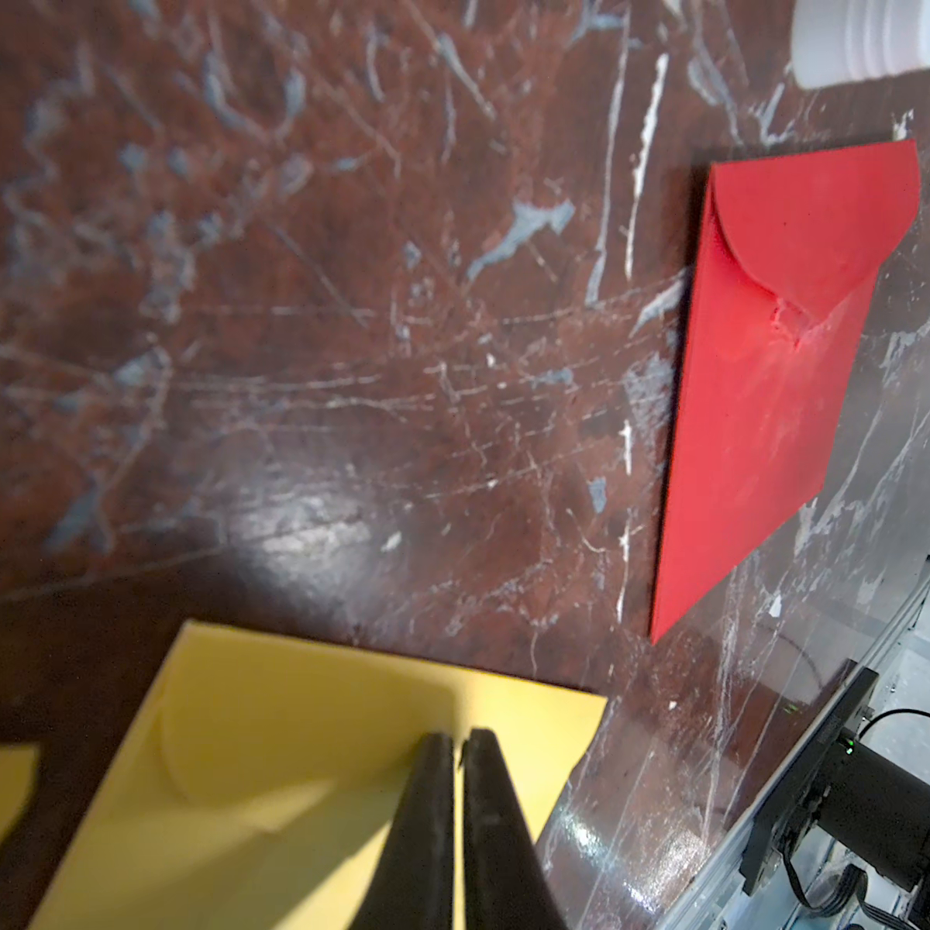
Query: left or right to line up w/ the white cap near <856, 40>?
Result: Right, judging by the image.
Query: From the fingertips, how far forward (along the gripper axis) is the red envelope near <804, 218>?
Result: 6.6 centimeters from the fingertips.
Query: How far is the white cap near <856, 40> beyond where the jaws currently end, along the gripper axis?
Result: 5.9 centimeters from the fingertips.
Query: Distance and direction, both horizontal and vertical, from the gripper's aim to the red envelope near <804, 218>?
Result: Approximately 7.9 centimeters right and 8.1 centimeters up.
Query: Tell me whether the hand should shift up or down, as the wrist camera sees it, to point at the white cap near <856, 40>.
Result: It's up.
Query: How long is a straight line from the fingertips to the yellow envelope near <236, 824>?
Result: That's about 3.8 centimeters.
